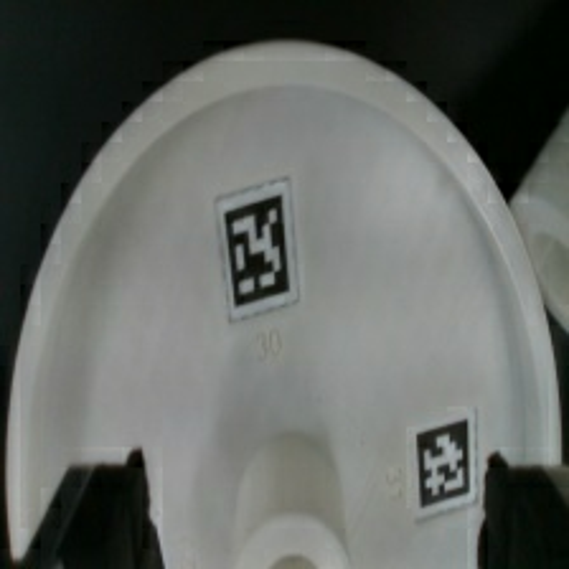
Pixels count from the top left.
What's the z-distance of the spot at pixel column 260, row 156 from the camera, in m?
0.131m or so.
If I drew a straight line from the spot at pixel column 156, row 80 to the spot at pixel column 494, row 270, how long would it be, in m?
Somewhere around 0.119m.
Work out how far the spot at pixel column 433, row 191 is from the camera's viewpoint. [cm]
Looks like 13.5cm.
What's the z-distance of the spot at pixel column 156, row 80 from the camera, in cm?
Approximately 13.2cm.
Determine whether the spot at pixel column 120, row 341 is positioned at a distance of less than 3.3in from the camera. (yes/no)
no
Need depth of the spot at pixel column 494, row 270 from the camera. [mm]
Looks like 139mm.
